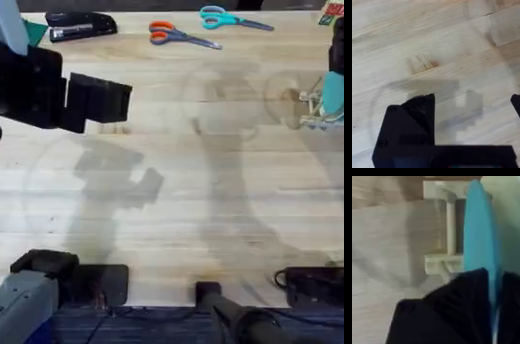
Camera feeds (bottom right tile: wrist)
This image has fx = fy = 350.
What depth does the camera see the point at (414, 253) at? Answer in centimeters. 33.0 cm
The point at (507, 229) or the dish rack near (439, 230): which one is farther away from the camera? the dish rack near (439, 230)
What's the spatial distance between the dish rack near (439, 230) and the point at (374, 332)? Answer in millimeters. 114 mm
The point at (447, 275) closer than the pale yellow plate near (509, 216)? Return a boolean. false
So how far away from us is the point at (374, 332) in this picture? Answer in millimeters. 344 mm
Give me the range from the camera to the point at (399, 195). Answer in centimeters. 31.5 cm
